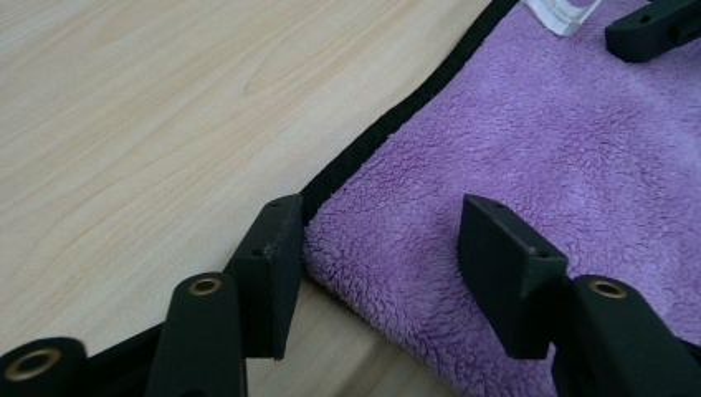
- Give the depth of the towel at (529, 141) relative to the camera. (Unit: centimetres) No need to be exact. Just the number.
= 12
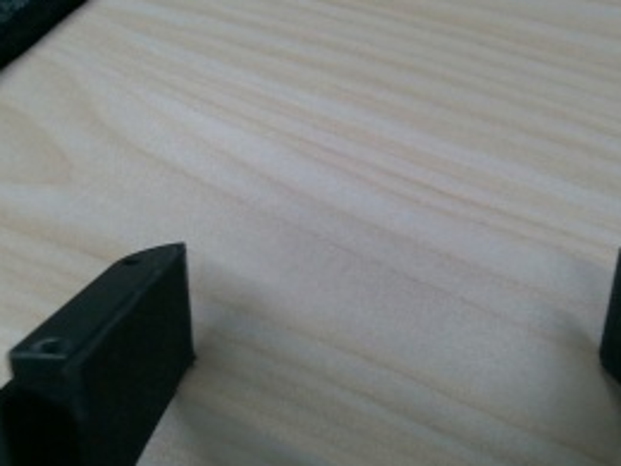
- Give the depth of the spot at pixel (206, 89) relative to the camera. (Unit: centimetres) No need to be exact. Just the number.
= 14
